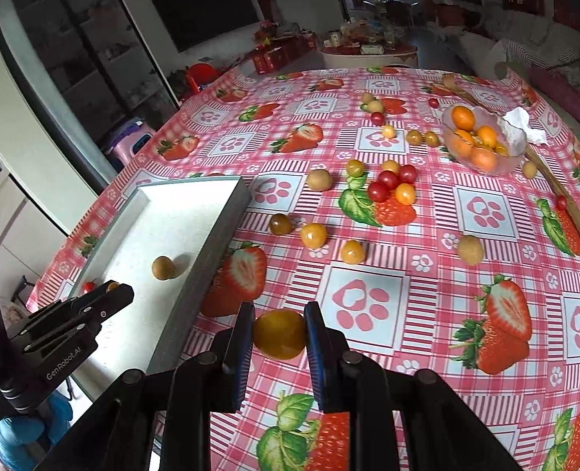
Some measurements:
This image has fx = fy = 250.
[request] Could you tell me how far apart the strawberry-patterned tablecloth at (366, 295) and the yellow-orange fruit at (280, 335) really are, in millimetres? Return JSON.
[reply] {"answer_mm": 118}
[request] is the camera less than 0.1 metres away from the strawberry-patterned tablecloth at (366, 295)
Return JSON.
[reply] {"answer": false}
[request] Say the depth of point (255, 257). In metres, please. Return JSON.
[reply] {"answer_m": 0.249}
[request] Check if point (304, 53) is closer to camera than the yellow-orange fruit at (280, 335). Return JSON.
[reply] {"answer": false}
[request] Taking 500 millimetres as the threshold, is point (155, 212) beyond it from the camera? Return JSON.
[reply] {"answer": false}
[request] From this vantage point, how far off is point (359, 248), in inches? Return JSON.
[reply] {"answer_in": 8.1}
